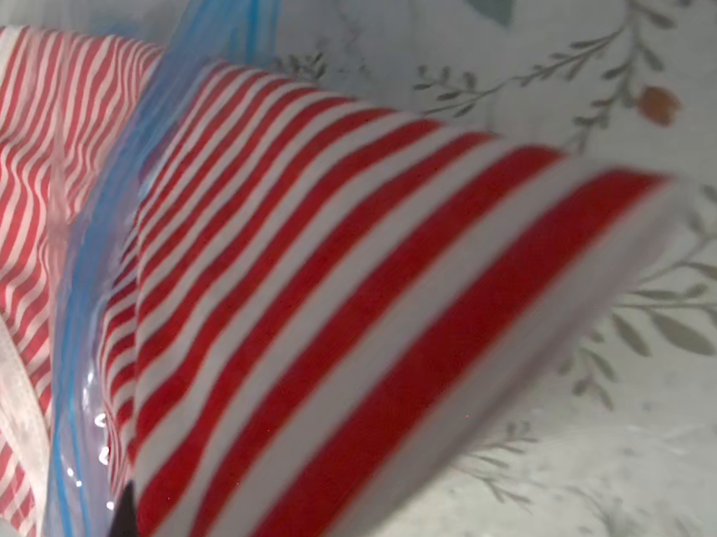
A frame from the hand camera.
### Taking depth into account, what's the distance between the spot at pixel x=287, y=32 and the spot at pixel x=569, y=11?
around 0.09 m

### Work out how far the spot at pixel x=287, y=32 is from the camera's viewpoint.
around 0.21 m

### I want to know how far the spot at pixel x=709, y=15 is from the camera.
around 0.18 m

